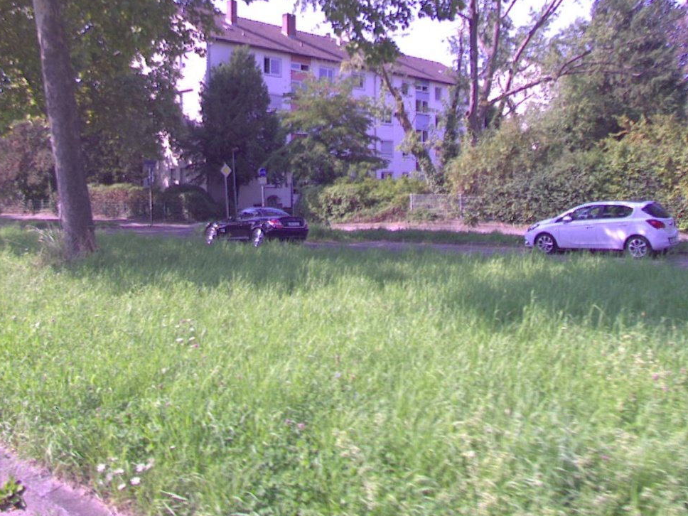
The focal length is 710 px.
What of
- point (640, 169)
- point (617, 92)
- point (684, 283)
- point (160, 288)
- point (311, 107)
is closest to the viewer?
point (684, 283)

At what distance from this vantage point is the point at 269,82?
52.6 meters

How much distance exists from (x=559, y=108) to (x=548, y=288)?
3493 centimetres

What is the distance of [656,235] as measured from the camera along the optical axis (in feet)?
58.3

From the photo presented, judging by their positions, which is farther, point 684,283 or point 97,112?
point 97,112

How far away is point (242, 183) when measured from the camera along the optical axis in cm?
4836

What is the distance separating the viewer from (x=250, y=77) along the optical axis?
155ft

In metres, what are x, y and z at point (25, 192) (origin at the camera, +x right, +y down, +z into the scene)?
(-26.89, -5.35, 59.19)

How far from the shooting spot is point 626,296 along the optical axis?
6.69m

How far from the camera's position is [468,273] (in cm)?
914

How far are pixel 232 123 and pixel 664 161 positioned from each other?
28.2 m

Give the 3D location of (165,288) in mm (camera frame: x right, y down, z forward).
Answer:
(-2068, 336, 8208)

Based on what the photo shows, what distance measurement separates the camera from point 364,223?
32.8 m

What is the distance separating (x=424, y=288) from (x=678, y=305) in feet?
9.04

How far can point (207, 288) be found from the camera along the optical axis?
26.8ft

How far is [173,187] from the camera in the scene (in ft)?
171

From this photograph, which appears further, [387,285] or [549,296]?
[387,285]

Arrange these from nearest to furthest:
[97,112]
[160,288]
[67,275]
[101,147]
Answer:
[160,288], [67,275], [97,112], [101,147]

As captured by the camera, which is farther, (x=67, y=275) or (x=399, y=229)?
(x=399, y=229)

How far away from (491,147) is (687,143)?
7474 millimetres

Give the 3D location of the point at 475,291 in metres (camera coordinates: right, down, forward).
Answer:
(1.48, 0.35, 8.06)

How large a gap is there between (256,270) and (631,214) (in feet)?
39.6

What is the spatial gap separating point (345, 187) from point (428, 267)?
2603cm
